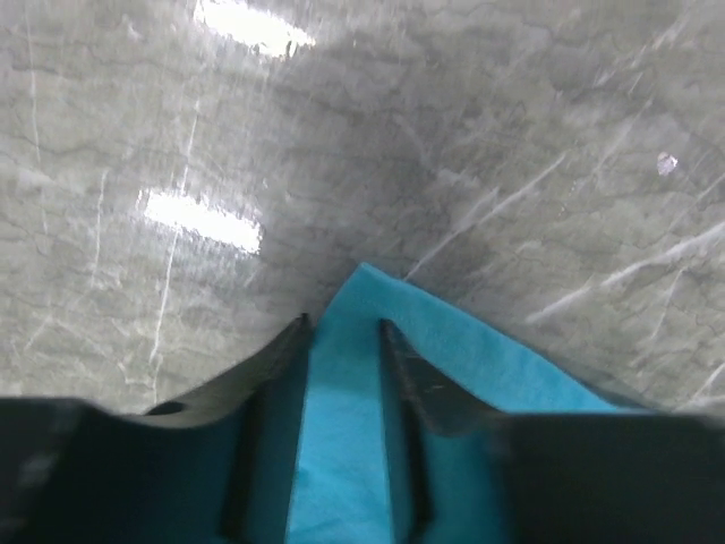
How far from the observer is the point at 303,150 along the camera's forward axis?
130mm

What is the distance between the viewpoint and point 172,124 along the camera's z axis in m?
0.125

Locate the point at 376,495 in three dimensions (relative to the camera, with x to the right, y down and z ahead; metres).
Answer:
(0.006, 0.089, 0.177)

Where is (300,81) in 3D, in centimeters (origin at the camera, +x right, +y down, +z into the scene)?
(-1.7, -5.4, 12.3)

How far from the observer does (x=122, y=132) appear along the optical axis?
125mm

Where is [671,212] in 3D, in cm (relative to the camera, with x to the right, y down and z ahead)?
(10.2, -2.0, 14.4)

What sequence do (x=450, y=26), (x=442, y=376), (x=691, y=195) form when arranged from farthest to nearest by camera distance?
(x=691, y=195) > (x=450, y=26) > (x=442, y=376)

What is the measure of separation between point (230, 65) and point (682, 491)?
0.129m

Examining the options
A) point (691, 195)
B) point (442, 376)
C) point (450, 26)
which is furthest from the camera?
point (691, 195)

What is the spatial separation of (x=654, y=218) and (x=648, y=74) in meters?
0.045

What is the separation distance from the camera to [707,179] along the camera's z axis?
0.140 meters

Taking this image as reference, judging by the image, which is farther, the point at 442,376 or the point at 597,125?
the point at 597,125

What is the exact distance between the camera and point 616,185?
0.139 m

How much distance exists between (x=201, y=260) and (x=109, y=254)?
2.9 cm

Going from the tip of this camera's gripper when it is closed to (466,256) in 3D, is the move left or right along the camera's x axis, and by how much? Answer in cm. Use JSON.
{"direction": "right", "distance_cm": 4.1}

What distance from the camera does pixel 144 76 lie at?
0.120 metres

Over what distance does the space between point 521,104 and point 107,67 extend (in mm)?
116

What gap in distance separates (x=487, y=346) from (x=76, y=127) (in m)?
0.146

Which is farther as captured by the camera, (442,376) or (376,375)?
(376,375)

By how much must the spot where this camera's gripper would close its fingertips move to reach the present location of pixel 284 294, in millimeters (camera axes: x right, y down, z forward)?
(-19, -11, -2)

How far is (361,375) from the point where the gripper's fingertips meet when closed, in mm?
21

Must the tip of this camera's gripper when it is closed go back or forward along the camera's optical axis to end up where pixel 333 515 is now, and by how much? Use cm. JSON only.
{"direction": "forward", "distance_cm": 3.0}

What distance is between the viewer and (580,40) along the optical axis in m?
0.122

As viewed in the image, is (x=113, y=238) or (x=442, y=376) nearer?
(x=442, y=376)

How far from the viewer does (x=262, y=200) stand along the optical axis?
0.135 m

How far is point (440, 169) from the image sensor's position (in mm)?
134

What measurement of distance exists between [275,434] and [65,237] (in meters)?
0.098
